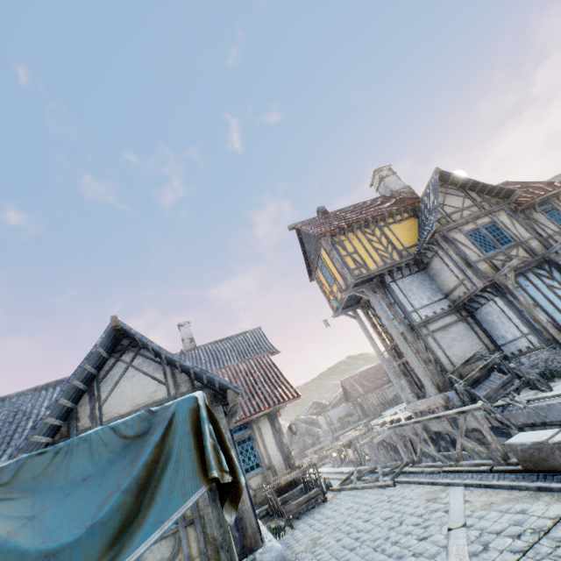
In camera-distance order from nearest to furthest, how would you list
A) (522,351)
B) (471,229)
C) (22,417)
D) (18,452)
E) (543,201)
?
(18,452), (22,417), (522,351), (471,229), (543,201)

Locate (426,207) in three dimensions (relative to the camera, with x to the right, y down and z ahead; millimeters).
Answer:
(7650, -3837, 14703)

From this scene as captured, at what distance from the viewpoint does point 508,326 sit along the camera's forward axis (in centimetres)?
1191

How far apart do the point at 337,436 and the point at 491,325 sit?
29348 millimetres

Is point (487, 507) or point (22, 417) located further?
point (22, 417)

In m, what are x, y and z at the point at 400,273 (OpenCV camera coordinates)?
(6.26, -0.34, 14.68)

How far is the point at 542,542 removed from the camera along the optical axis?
3.15 m

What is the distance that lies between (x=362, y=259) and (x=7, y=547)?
13943 mm

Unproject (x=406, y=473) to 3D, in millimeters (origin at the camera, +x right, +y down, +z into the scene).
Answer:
(3321, 5103, 7406)

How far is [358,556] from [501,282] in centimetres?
1119

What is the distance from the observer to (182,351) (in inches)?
783

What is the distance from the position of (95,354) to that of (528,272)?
53.4ft

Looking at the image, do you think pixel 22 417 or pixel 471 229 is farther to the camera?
pixel 471 229

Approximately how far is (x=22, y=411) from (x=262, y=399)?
803 cm

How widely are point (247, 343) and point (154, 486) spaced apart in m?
17.3

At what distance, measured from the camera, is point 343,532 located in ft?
19.4

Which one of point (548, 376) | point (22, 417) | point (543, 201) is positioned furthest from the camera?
point (543, 201)

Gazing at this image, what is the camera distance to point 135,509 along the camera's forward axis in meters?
3.23

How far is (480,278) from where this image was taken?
467 inches

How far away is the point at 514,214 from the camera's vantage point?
525 inches

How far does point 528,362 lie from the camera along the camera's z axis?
37.5 feet

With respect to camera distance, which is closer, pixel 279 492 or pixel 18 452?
pixel 18 452

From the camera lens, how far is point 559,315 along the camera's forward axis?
11.1 m
